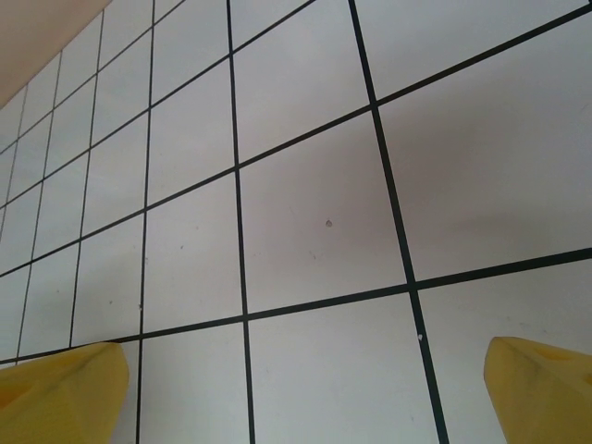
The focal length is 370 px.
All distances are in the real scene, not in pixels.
point-to-point distance the point at column 489, row 311–the point at column 452, row 178 - 6.1 cm
viewer distance to the point at column 197, row 82 - 29.8 cm
the point at column 55, row 29 depth (from camera) - 49.8 cm
camera range to the point at column 489, row 311 - 14.7 cm
depth to the point at column 164, row 295 - 26.0 cm
the point at column 452, row 178 depth - 16.8 cm
the point at column 308, row 382 camera range - 18.3 cm
